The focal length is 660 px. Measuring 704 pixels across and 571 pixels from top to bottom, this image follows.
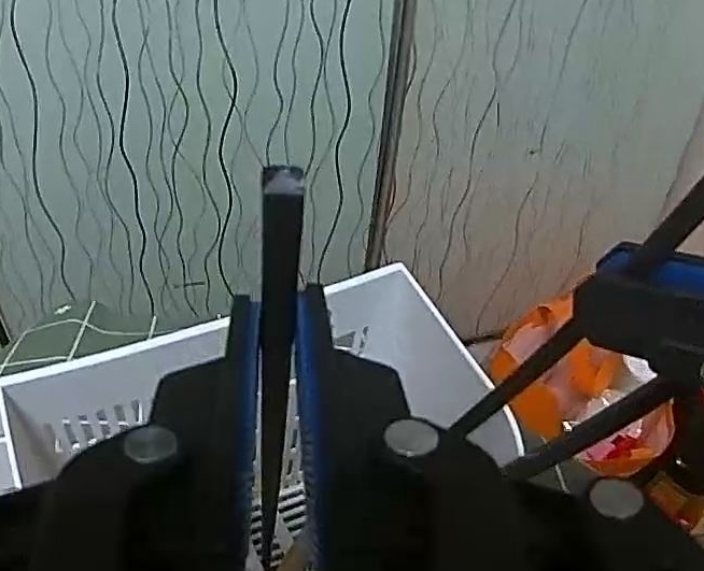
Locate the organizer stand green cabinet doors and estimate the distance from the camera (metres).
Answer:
(117,42), 0.514 metres

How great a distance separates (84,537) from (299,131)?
589 millimetres

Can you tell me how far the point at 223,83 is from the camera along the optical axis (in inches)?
22.43

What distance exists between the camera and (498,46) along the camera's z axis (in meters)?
0.597

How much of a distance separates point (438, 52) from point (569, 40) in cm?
14.8

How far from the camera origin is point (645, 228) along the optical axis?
2.866 ft

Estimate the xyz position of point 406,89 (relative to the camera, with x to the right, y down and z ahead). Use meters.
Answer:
(0.054, -0.184, 0.609)

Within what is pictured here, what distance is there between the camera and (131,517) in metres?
0.071

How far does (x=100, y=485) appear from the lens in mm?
73

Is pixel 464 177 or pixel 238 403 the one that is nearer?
pixel 238 403

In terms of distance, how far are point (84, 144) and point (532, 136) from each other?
464 millimetres

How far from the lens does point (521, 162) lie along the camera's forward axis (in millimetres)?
712

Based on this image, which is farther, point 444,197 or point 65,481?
point 444,197

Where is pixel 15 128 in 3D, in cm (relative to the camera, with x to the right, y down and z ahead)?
(-31.2, -13.8, 54.6)

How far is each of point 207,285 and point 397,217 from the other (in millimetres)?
229

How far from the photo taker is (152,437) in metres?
0.082

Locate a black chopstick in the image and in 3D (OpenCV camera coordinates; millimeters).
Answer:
[278,301], at (-13, 3, 114)

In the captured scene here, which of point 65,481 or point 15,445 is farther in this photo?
point 15,445

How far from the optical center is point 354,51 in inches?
22.70
